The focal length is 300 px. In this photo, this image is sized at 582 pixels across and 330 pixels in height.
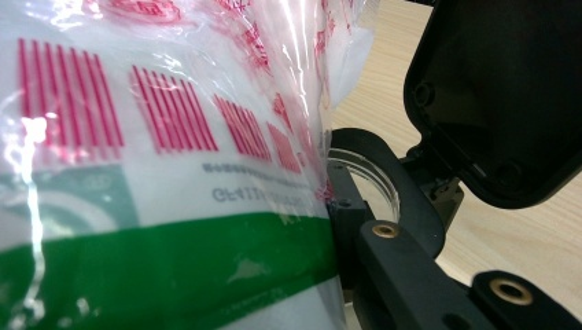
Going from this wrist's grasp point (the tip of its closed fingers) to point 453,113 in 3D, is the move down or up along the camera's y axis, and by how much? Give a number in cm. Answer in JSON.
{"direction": "up", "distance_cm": 2.7}

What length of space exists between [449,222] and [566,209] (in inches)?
4.81

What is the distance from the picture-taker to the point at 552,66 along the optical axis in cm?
8.0

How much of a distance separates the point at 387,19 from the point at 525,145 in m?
0.42

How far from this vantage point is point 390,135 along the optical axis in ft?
0.86

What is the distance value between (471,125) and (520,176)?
25 mm

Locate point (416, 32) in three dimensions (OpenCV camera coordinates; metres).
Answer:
(0.174, -0.182, 0.409)

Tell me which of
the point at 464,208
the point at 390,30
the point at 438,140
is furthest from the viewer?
the point at 390,30

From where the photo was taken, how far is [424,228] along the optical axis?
0.312 ft

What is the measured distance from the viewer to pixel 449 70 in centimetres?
11.5

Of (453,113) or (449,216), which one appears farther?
(449,216)

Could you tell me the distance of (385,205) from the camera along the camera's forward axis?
0.12 metres

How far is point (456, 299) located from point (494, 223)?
0.601 ft

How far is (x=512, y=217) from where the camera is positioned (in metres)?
0.20

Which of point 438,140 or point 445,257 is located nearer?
point 438,140

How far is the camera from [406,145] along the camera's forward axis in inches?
9.97

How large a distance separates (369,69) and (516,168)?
27.7 centimetres

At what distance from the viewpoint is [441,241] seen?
91 millimetres

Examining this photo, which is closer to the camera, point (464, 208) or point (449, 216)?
point (449, 216)

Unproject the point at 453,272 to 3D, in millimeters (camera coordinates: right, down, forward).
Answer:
(97, 64, 176)

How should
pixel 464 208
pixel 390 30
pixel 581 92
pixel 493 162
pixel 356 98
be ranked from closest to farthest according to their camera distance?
pixel 581 92 < pixel 493 162 < pixel 464 208 < pixel 356 98 < pixel 390 30

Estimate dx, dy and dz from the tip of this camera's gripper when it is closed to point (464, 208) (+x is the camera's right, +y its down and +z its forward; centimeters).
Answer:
(11.2, 2.4, 9.4)

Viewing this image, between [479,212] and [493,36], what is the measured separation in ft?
0.48

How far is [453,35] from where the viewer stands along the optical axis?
0.363 feet

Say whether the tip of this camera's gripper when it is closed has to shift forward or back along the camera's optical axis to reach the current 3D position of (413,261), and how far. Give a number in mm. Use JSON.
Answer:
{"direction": "back", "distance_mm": 53}

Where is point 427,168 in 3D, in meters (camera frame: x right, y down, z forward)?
(0.058, 0.002, 0.126)

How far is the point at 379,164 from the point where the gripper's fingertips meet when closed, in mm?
35
